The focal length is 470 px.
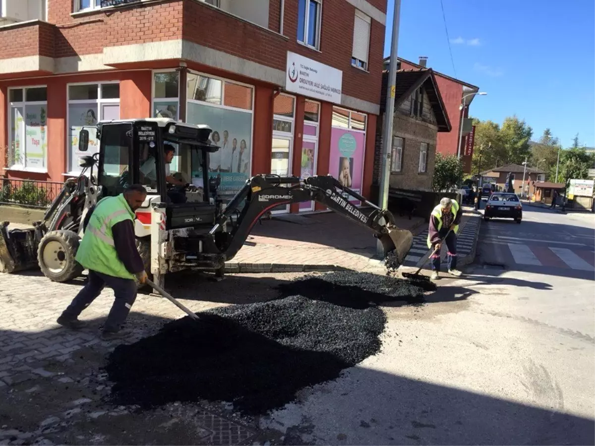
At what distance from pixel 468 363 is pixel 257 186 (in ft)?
12.0

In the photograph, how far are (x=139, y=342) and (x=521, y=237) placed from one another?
15.8 m

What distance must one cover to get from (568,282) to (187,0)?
950 cm

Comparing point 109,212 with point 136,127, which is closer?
point 109,212

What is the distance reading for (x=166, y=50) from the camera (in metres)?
9.77

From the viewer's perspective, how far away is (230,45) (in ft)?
35.4

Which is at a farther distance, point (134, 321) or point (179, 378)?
point (134, 321)

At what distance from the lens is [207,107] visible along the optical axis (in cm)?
1132

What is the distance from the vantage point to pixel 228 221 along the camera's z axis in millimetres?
6992

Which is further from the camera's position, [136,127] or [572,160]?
[572,160]

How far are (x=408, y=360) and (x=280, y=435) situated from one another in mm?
1980

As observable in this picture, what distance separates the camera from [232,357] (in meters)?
4.44

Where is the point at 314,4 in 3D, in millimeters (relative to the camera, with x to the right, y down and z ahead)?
(531, -6799, 14562)

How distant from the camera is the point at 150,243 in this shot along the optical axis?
6230 mm

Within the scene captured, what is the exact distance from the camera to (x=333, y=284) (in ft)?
24.6

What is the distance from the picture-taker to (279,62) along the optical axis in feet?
41.6

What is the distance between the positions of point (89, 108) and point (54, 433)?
10.8 meters

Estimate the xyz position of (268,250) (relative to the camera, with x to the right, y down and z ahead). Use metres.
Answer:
(-0.60, 0.58, 9.83)

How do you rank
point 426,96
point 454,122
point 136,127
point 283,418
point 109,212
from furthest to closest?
point 454,122 > point 426,96 > point 136,127 > point 109,212 > point 283,418

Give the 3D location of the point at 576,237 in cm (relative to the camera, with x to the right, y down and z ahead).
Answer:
(1098, 58, 1845)

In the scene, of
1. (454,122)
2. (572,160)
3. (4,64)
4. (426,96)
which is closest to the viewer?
(4,64)

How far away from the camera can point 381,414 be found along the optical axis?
146 inches

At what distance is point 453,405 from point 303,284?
3.76 meters
